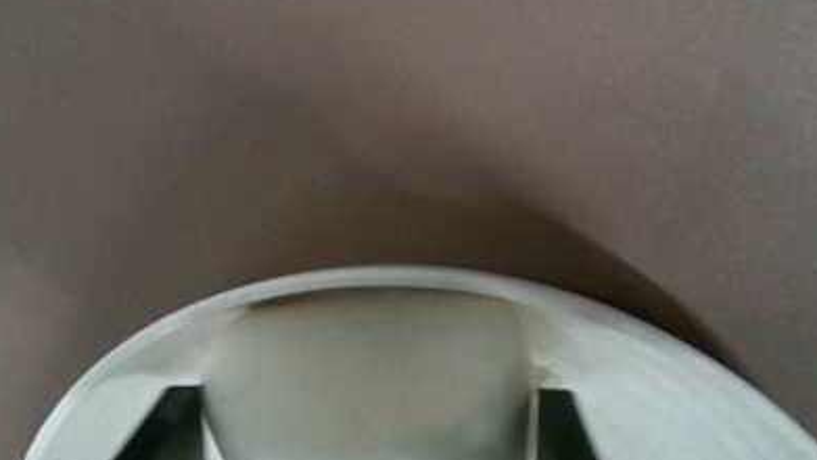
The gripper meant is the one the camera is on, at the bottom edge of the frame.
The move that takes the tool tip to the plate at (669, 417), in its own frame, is 6.0 centimeters right, 1.0 centimeters up and 0.4 centimeters back.
